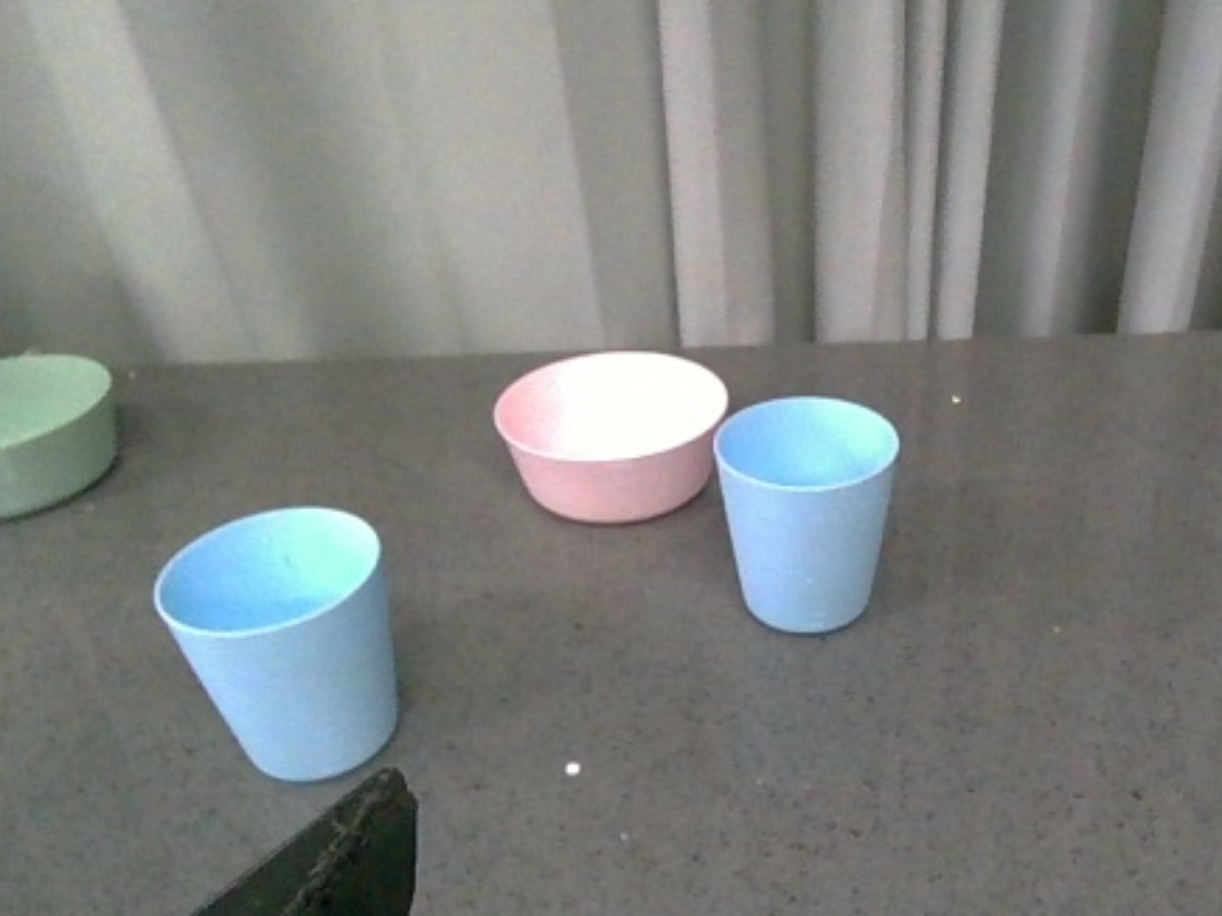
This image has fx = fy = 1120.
On a centred gripper, which side is a bumper pad against the cup least needed, right or left? Right
Suppose someone pokes the cup so it slides right in the picture; does it go toward the centre or away from the centre of the frame? Toward the centre
